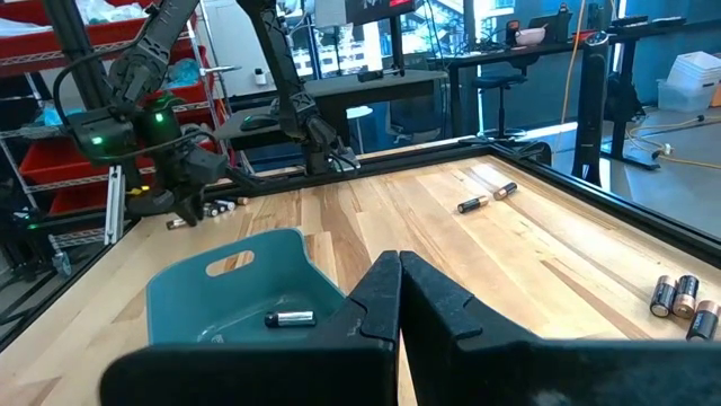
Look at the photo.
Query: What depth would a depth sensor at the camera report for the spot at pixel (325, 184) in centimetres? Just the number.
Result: 75.5
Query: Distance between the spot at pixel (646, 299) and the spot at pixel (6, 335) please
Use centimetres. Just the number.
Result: 65.9
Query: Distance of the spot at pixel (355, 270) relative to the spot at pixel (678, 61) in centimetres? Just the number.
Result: 459.2
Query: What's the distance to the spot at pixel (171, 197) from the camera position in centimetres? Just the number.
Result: 54.7
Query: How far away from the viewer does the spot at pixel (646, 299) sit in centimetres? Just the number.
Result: 32.7
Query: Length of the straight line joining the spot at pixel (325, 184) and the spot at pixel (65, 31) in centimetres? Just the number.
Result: 49.5
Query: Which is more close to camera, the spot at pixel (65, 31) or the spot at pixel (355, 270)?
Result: spot at pixel (355, 270)
